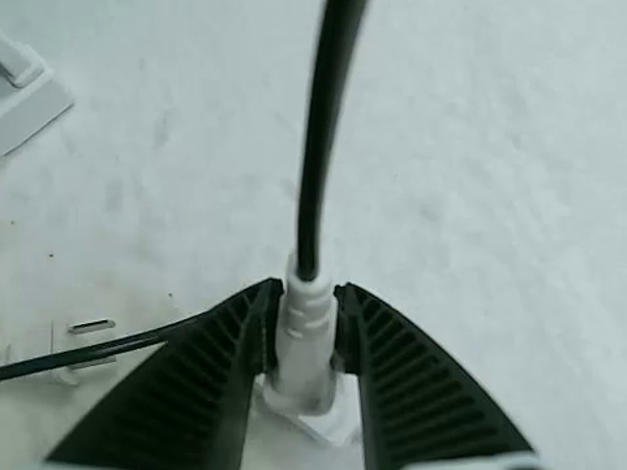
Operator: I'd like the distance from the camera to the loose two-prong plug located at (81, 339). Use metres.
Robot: 0.215
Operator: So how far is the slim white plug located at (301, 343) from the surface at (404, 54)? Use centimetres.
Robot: 15.7
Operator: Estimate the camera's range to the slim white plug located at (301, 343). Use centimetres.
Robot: 12.8
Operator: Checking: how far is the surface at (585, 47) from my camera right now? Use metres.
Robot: 0.226
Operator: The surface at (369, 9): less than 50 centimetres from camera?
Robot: yes
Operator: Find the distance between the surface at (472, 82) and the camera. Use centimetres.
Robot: 23.0
